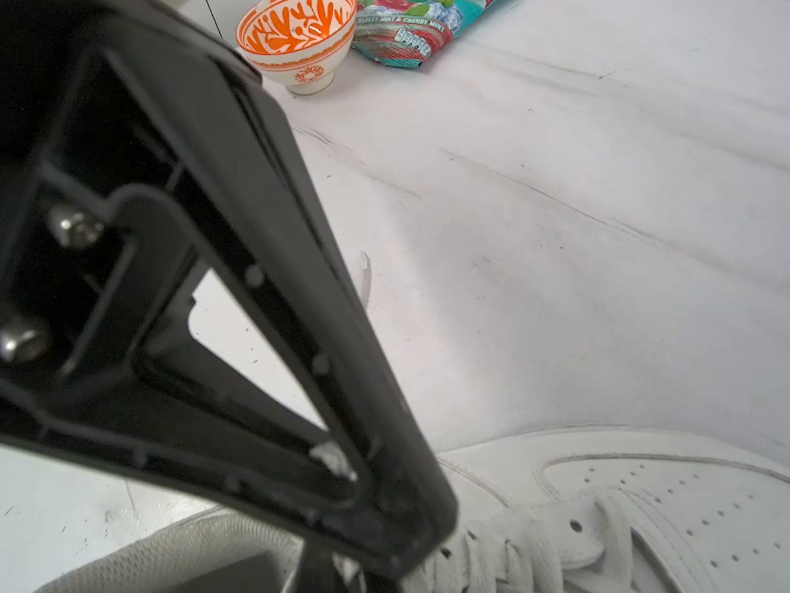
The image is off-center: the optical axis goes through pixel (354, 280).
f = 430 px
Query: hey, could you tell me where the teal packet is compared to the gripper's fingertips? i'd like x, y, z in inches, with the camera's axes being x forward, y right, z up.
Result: (12.5, 2.7, 11.3)
